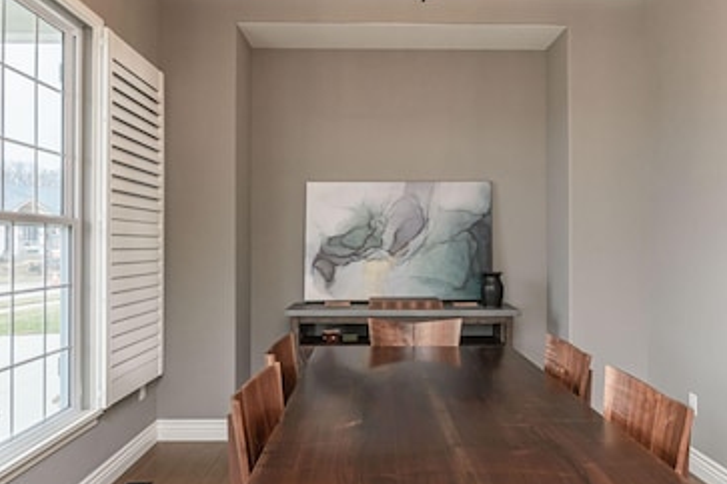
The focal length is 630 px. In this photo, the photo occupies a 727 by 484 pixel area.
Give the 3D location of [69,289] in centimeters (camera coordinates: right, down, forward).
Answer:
(-138, 23, 310)

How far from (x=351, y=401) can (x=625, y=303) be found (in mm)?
2610

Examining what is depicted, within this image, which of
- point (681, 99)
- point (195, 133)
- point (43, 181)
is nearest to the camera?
point (43, 181)

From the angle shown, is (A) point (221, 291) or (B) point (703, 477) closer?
(B) point (703, 477)

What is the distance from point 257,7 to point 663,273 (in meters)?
2.98

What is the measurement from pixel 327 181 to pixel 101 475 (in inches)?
92.1

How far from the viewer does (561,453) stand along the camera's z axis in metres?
1.40

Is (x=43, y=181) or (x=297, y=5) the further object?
(x=297, y=5)

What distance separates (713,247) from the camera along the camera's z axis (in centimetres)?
310

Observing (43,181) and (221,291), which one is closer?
(43,181)

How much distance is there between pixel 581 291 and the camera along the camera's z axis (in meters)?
3.90

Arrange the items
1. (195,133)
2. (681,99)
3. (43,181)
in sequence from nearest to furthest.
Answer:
(43,181)
(681,99)
(195,133)

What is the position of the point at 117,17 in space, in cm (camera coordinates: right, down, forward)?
(-127, -117, 348)

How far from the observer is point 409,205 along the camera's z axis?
4466mm

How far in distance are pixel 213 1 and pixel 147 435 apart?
8.83ft

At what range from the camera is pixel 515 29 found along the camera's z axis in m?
4.03

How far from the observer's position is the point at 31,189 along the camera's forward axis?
9.15 feet

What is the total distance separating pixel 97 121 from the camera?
319 cm

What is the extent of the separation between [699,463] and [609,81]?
2.34 meters

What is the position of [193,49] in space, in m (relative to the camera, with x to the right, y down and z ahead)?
(-1.05, -1.19, 4.11)

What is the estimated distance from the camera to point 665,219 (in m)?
3.65

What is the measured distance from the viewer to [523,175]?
449 centimetres

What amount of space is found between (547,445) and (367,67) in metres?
3.60
